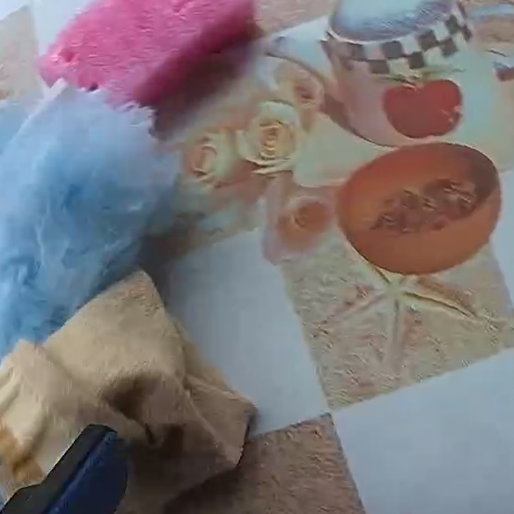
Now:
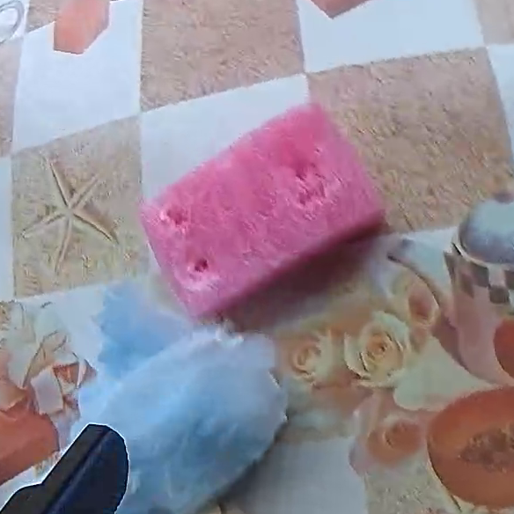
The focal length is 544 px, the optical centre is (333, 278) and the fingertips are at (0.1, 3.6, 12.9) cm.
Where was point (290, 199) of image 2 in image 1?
[165, 10]
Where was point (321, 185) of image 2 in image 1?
out of view
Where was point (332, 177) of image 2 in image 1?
out of view
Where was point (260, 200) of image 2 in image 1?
[138, 18]
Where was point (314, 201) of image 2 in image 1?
[187, 7]
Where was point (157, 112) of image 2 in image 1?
out of view
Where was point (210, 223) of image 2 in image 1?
[97, 50]
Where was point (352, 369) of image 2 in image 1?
[249, 159]
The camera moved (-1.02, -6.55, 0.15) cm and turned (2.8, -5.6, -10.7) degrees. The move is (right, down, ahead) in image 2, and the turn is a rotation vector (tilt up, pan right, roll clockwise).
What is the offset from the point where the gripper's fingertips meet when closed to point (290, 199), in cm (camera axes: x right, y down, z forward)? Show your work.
Same point in image 1: (165, 10)
Lens distortion: too large to triangulate
Estimated depth ~ 17.1 cm
Right of the camera = (x - centre x) * depth / focal length = (290 - 333) * 17.1 / 544 = -1.4 cm
Down from the camera = (y - centre y) * depth / focal length = (199 - 278) * 17.1 / 544 = -2.5 cm
From the fingertips = (right, down, depth) - fingertips = (-1.4, -2.5, 17.1) - (0.1, 3.6, 12.9) = (-1.5, -6.1, 4.2) cm
Would the fingertips close on that exact spot? no
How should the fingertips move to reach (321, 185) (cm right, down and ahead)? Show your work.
Same point in image 1: out of view, so can't triangulate
Estimated depth ~ 17.1 cm
Right of the camera = (x - centre x) * depth / focal length = (321 - 333) * 17.1 / 544 = -0.4 cm
Down from the camera = (y - centre y) * depth / focal length = (185 - 278) * 17.1 / 544 = -2.9 cm
From the fingertips = (right, down, depth) - fingertips = (-0.4, -2.9, 17.1) - (0.1, 3.6, 12.9) = (-0.5, -6.5, 4.2) cm
Would the fingertips close on that exact spot? no
